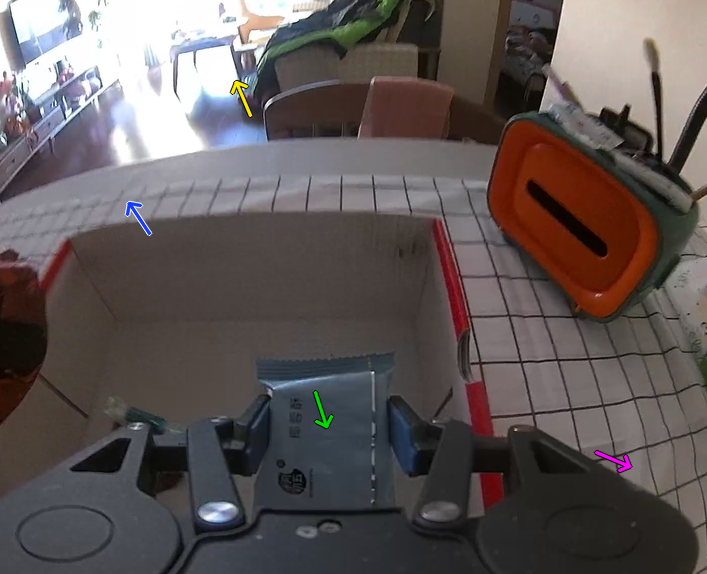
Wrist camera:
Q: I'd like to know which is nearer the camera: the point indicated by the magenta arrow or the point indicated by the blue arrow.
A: The point indicated by the magenta arrow.
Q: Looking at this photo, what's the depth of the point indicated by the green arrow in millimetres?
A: 123 millimetres.
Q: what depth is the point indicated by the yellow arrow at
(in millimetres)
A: 2890 millimetres.
